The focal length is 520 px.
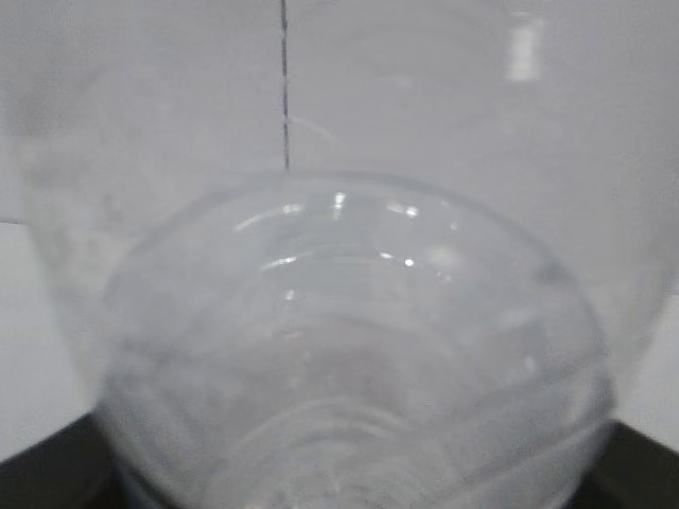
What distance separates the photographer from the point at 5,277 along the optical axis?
50.1 centimetres

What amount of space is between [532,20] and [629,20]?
0.077m

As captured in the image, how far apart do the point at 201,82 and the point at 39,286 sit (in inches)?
9.58

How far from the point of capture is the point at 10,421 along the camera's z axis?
13.78 inches

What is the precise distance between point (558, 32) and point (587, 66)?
0.125 feet

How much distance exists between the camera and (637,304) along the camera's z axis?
46.8 cm

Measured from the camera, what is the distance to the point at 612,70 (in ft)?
1.437

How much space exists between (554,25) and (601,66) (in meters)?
0.053

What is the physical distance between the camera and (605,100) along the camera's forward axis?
447mm

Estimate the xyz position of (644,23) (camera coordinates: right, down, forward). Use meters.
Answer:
(0.252, -0.176, 0.436)

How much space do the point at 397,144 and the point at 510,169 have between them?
0.108 metres

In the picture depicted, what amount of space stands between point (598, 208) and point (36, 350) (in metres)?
0.496

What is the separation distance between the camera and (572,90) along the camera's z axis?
454 mm

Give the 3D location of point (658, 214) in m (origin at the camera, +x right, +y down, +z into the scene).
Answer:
(0.286, -0.019, 0.474)

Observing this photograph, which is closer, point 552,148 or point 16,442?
point 16,442

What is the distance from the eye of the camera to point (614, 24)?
1.434 ft

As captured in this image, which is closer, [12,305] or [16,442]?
[16,442]

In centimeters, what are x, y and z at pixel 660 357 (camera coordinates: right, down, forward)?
(25.1, 9.7, 41.4)

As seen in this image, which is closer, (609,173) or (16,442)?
(16,442)

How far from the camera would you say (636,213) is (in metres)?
0.479

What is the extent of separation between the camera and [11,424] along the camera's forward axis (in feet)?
1.143
